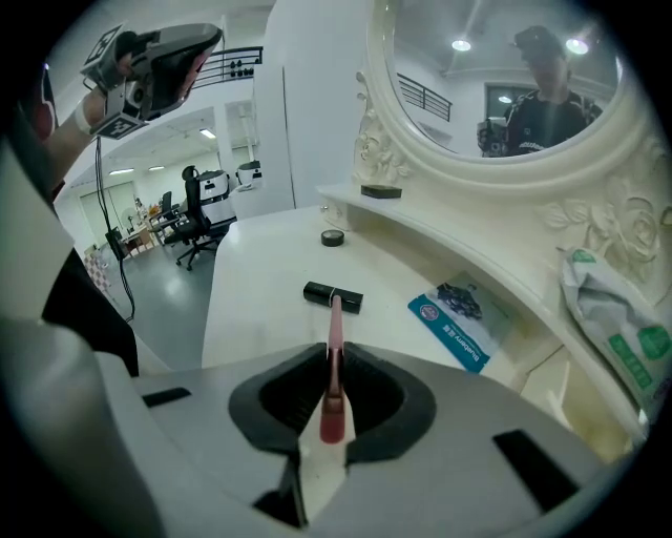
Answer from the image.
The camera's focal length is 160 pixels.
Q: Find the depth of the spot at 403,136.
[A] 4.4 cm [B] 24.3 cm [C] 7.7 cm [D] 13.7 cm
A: B
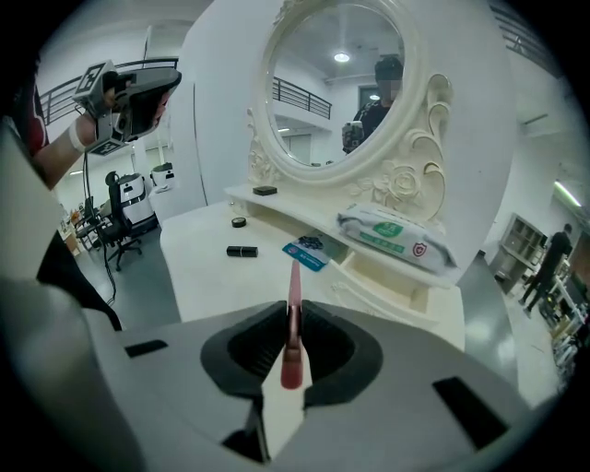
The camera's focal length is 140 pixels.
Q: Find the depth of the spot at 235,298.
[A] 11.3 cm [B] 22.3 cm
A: B
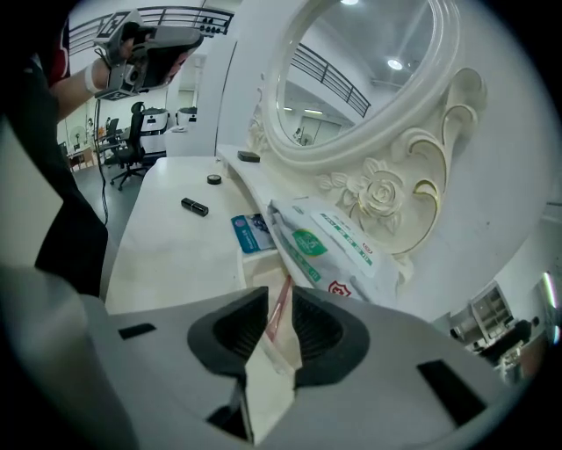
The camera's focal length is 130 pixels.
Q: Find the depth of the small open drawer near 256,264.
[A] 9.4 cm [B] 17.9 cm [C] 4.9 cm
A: B
